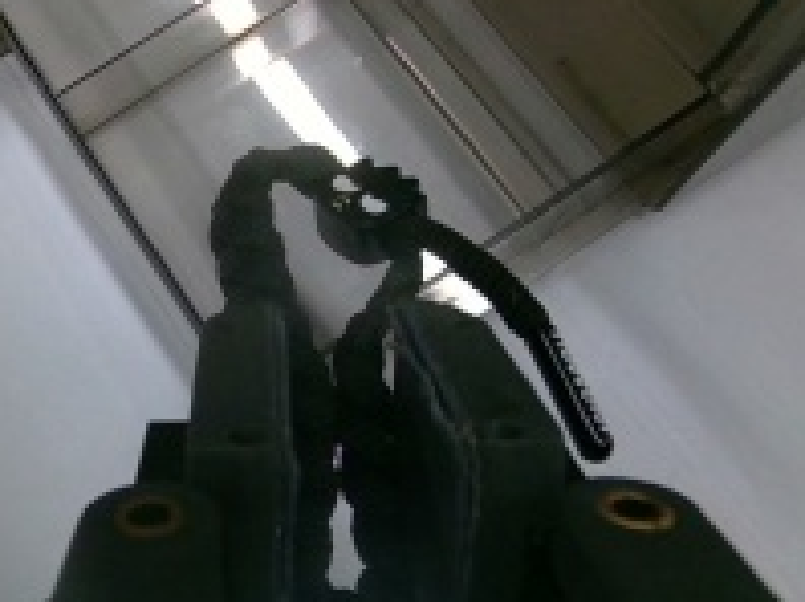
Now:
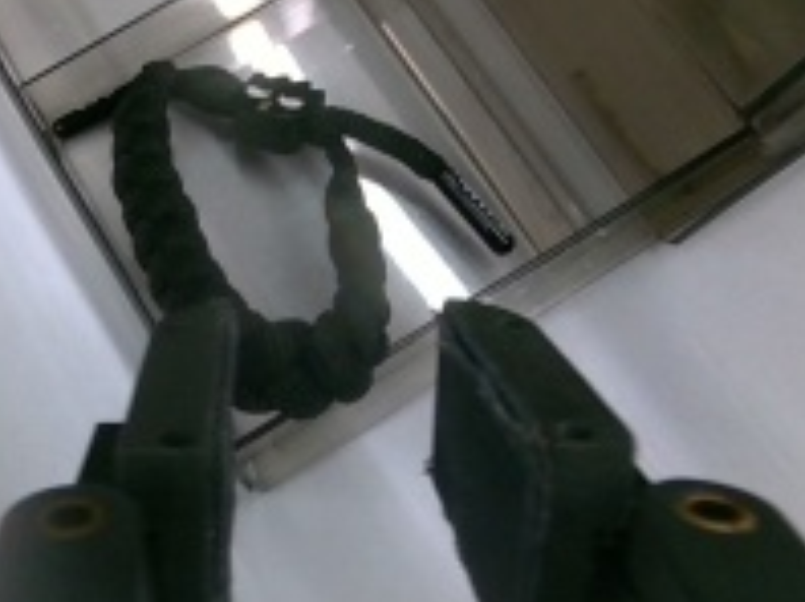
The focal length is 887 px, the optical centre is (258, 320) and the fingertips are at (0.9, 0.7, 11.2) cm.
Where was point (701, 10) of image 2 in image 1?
out of view
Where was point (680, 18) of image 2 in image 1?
[646, 3]
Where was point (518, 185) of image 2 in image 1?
[515, 169]
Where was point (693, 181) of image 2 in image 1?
[663, 148]
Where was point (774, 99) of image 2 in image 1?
[724, 63]
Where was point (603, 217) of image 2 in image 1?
[579, 182]
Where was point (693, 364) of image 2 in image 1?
[680, 319]
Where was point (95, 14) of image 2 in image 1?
[118, 30]
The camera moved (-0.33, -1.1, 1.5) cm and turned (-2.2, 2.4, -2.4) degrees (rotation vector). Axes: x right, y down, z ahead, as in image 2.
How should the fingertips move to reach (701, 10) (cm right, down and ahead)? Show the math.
Same point in image 1: out of view, so can't triangulate
Depth ≈ 12.4 cm
Right of the camera = (x − centre x) × depth / focal length = (701 − 258) × 12.4 / 887 = 6.2 cm
Down from the camera = (y − centre y) × depth / focal length = (10 − 320) × 12.4 / 887 = -4.3 cm
From the fingertips = (right, down, depth) − fingertips = (6.2, -4.3, 12.4) − (0.9, 0.7, 11.2) = (5.3, -5.0, 1.2) cm
Between the fingers? no
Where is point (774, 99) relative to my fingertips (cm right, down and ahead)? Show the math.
Same point in image 1: (724, 63)
Lens distortion: small
With the camera's turn undone = (724, 63) rotated by (2.2, -2.4, 2.4) degrees = (693, 50)
Parallax in x = 693 − 774 = -81 px
Pixels from centre = 693 − 258 = 435 px
Depth = (focal length × move right − pixels from centre × move ahead) / parallax = (887 × (-0.33) − 435 × 1.5) / (-81) = (-292.71 − 652.5) / (-81) = -945.21 / (-81) = 11.7 cm
Right of the camera = (x − centre x) × depth / focal length = (774 − 258) × 11.7 / 887 = 6.8 cm
Down from the camera = (y − centre y) × depth / focal length = (99 − 320) × 11.7 / 887 = -2.9 cm
From the fingertips = (right, down, depth) − fingertips = (6.8, -2.9, 11.7) − (0.9, 0.7, 11.2) = (5.9, -3.6, 0.5) cm
Between the fingers? no
